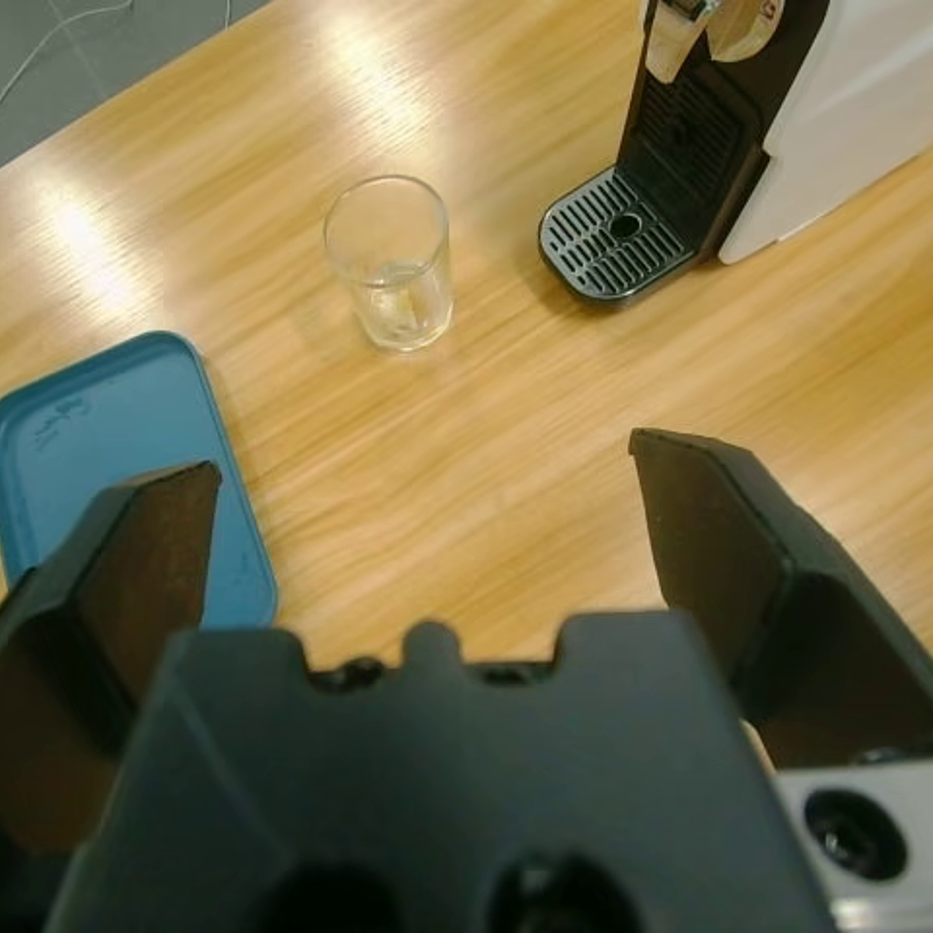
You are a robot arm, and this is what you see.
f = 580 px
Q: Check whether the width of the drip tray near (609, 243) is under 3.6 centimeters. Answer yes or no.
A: no
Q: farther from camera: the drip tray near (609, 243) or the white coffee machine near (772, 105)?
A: the drip tray
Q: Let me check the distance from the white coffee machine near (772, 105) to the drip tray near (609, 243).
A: 12.1 centimeters
